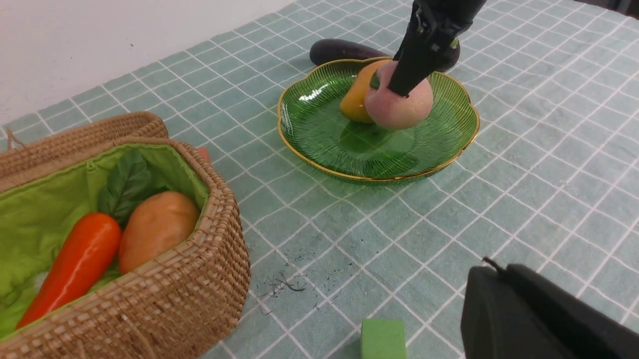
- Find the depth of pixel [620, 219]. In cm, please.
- ~45.5 cm.
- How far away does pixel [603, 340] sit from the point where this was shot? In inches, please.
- ~3.3 in.
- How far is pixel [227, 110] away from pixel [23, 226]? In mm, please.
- ~283 mm.
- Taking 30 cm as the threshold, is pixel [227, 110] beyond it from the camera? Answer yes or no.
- Yes.
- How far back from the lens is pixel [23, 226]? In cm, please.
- ~37.0 cm.
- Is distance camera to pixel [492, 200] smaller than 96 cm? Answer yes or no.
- Yes.
